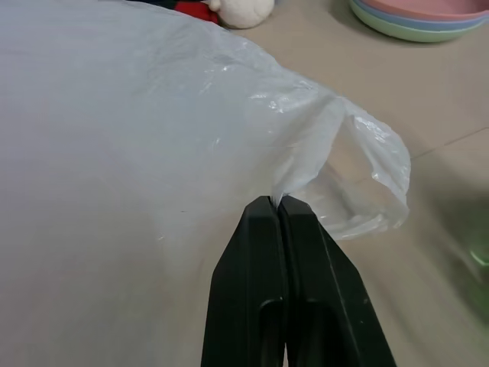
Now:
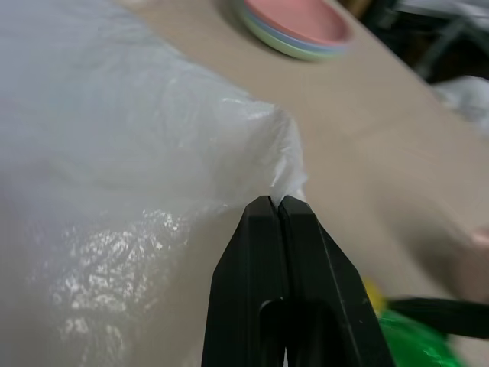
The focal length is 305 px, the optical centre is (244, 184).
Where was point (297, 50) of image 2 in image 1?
[421, 31]
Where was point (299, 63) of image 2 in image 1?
[423, 47]
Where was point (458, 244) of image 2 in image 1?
out of view
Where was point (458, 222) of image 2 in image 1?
out of view
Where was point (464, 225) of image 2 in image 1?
out of view
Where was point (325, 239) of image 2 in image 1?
on the gripper
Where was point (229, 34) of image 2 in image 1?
[342, 32]
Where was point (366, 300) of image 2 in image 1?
on the gripper
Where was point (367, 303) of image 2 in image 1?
on the gripper
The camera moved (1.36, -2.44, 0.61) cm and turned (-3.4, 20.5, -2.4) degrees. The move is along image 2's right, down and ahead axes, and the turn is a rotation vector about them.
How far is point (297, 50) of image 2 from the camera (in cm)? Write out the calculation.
Same point in image 1: (421, 31)
Lens distortion: small
Without the rotation = (421, 31) rotated by (3.4, -20.5, 2.4) degrees = (304, 34)
Disparity in y = 34 - 50 = -16 px
Pixels from centre = 34 - 184 = -150 px
Depth = (focal length * move down - pixels from centre * move ahead) / disparity = (305 * (-2.44) - (-150) * 0.61) / (-16) = (-744.2 - (-91.5)) / (-16) = -652.7 / (-16) = 40.8 cm
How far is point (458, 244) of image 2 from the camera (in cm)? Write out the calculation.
Same point in image 1: out of view, so can't triangulate
Estimated depth: about 33.9 cm
